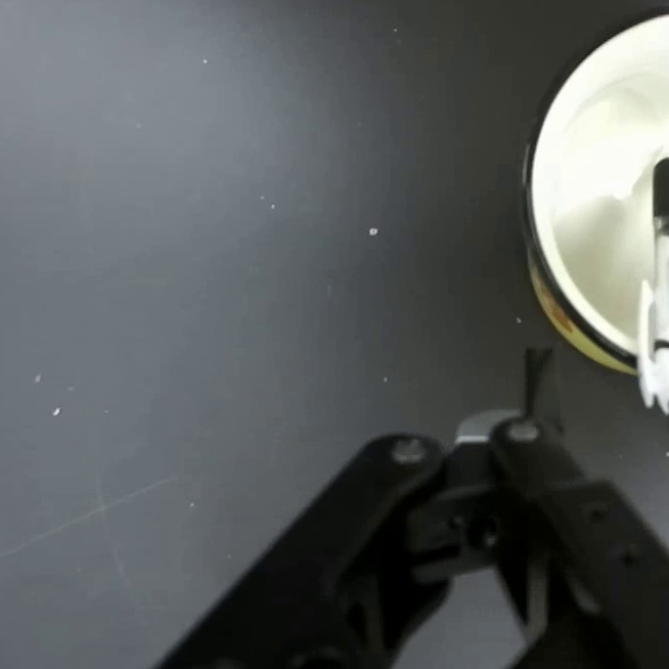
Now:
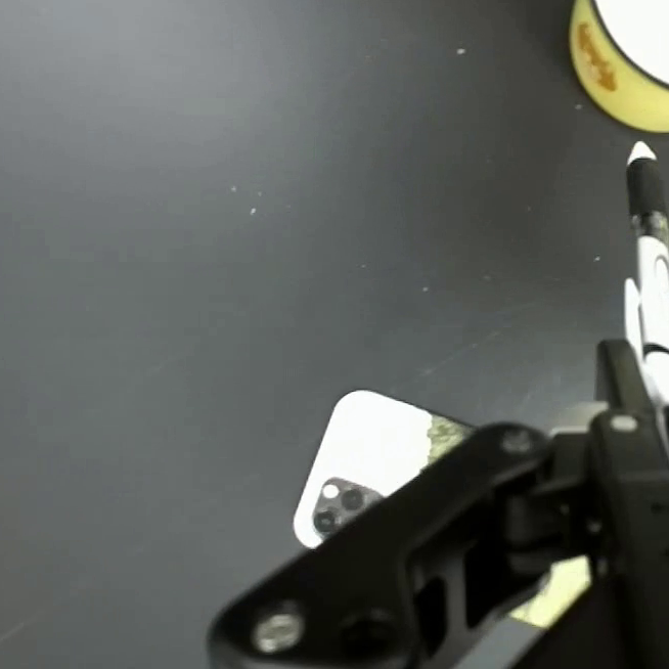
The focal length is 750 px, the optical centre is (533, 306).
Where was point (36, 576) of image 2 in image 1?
out of view
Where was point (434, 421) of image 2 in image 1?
out of view
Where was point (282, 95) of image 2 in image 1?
[126, 263]
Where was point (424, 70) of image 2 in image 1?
[318, 251]
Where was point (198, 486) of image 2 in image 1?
out of view
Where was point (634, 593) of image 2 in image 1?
on the gripper
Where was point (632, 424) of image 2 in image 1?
on the gripper
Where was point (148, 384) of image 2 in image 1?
out of view
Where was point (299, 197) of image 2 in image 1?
[121, 401]
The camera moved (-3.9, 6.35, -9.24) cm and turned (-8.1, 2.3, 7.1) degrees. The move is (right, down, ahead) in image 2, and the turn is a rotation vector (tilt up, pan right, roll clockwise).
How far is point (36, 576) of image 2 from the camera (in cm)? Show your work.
Same point in image 1: out of view, so can't triangulate
Depth: about 33.6 cm
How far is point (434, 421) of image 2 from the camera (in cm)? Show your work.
Same point in image 1: out of view, so can't triangulate
Depth: about 34.3 cm
